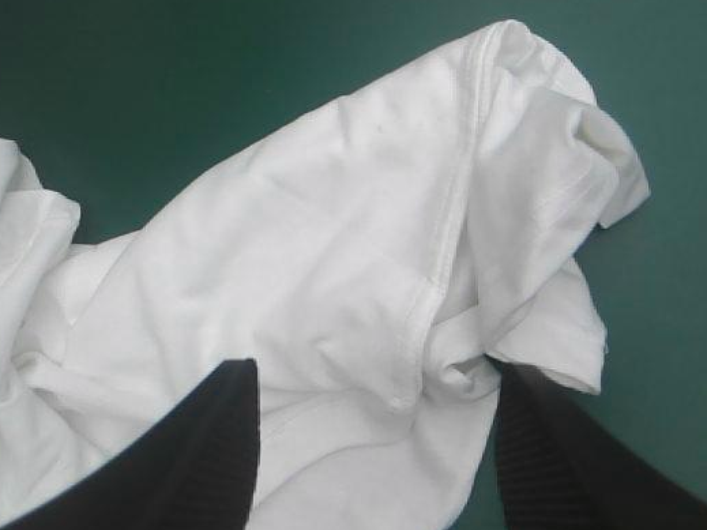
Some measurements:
Estimate depth: the spot at (448, 345).
[A] 26.9 cm
[B] 57.9 cm
[C] 12.5 cm
[D] 5.8 cm
=> A
Find the distance between the spot at (525, 4) and the camera.
[A] 28.4 cm
[B] 10.0 cm
[C] 5.9 cm
[D] 16.8 cm
=> A
When you look at this picture and think about how far things are from the camera, which would you say is nearer, the spot at (350, 117) or the spot at (230, 87)?
[A] the spot at (230, 87)
[B] the spot at (350, 117)
=> B
How far does the camera sit from the spot at (67, 34)?
[A] 33.5 cm
[B] 55.7 cm
=> A
